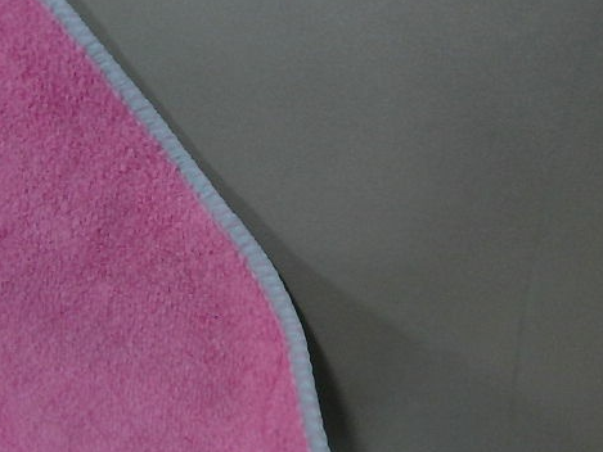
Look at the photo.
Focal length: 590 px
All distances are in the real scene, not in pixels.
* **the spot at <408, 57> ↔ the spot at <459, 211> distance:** 5 cm
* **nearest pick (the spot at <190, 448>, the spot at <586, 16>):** The spot at <586, 16>
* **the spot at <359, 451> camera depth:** 19 cm
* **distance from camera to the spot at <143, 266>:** 20 cm
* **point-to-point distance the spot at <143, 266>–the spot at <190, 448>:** 6 cm
